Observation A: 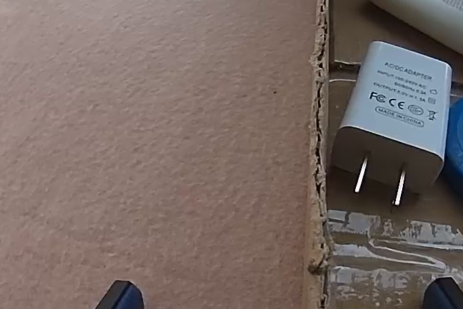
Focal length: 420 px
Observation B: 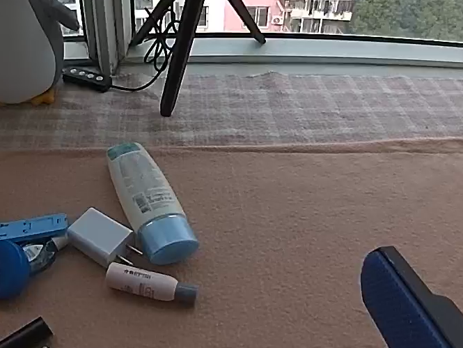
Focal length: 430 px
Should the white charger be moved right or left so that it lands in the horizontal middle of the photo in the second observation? right
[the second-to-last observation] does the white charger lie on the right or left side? right
